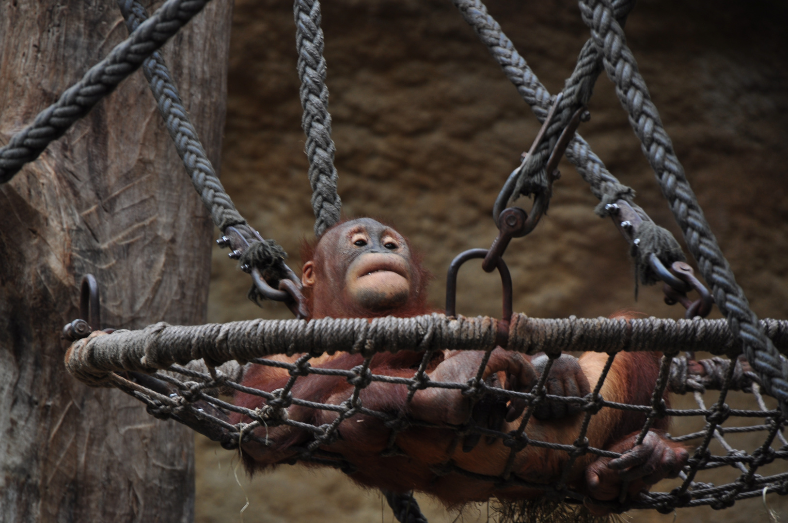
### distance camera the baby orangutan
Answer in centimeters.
156 cm

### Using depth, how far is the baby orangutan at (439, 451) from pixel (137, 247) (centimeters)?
76 cm

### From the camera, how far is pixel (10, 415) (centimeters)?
194 cm

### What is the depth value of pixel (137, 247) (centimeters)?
207 cm

